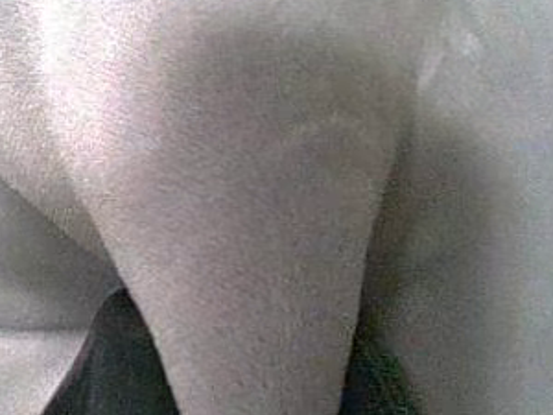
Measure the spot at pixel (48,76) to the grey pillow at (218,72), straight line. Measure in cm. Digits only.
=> 1.6
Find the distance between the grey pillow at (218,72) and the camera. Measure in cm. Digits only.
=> 6.7
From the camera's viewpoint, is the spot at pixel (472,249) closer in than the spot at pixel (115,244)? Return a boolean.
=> False
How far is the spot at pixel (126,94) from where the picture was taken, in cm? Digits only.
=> 6.6
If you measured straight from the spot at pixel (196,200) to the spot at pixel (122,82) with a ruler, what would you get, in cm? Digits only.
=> 1.3
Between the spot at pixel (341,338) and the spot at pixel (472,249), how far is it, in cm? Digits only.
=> 5.1
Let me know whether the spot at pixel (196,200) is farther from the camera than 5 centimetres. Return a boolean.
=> True
